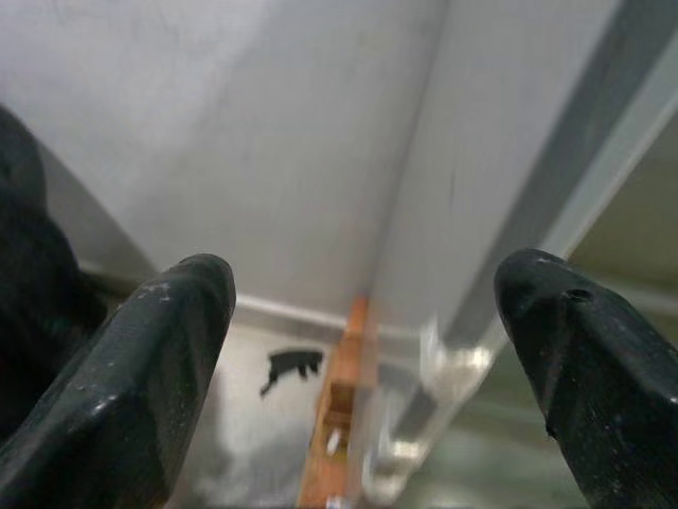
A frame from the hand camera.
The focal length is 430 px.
pixel (418,44) depth value (cm) ... 52.5
depth margin pixel (427,399) over pixel (145,459) (cm) ... 18.9
closer to viewer pixel (83,84) vs pixel (469,381) ... pixel (469,381)
distance from camera to pixel (321,48) (cm) ... 55.3
lens-to-pixel (154,70) distance (cm) ... 61.2
